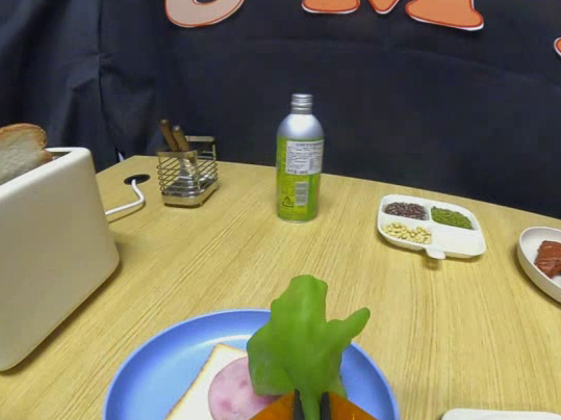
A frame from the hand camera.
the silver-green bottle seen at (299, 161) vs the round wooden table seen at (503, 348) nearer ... The round wooden table
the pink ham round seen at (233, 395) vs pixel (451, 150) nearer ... The pink ham round seen at (233, 395)
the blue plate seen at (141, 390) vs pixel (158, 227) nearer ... The blue plate seen at (141, 390)
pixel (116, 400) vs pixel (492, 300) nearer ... Pixel (116, 400)
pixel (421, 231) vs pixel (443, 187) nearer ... Pixel (421, 231)
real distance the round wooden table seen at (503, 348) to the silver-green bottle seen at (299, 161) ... 34.9 centimetres
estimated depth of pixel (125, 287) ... 34.1 centimetres
